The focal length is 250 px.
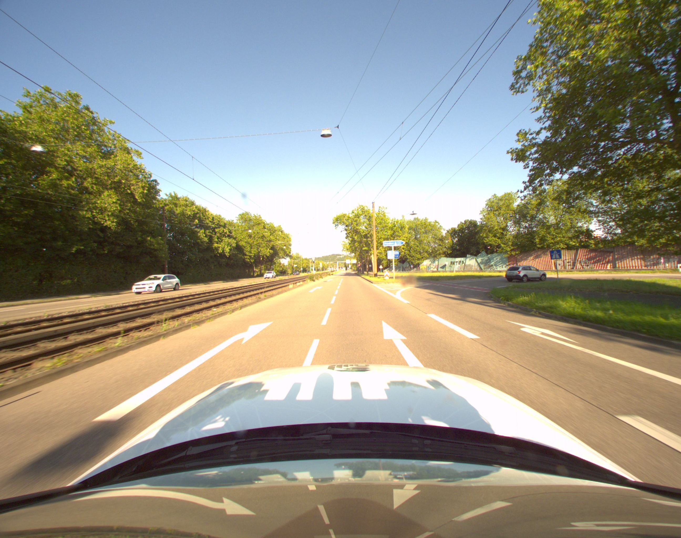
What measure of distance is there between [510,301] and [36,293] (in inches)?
1370

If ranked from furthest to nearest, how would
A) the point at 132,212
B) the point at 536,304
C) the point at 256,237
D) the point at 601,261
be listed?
the point at 256,237, the point at 601,261, the point at 132,212, the point at 536,304

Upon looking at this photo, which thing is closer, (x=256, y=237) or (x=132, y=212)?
(x=132, y=212)

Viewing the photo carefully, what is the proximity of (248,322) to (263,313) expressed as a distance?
168 cm

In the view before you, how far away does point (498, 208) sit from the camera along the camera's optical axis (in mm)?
56906

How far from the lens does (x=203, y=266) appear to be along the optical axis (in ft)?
157

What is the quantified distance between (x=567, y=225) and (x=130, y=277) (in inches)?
2760

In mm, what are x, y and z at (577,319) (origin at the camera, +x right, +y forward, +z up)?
(6417, 7039, -1410)

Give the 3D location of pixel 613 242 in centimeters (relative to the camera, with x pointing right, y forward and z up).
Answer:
(4554, 4324, 415)

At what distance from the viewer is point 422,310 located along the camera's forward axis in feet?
31.5

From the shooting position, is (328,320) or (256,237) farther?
(256,237)

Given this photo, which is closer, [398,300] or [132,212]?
[398,300]

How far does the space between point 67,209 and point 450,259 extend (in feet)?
245

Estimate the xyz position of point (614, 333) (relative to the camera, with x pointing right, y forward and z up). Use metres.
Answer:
(6.33, 5.99, -1.52)

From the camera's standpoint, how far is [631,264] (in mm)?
40423

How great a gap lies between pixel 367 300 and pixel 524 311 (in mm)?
6471

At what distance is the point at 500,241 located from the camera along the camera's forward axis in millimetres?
57420

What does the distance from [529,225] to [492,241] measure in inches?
339

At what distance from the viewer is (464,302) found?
38.7 ft

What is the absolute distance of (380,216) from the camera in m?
45.2

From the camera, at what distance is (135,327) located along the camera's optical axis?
22.0ft

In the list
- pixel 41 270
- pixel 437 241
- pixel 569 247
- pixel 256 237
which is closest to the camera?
pixel 41 270

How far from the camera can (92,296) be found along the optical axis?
884 inches
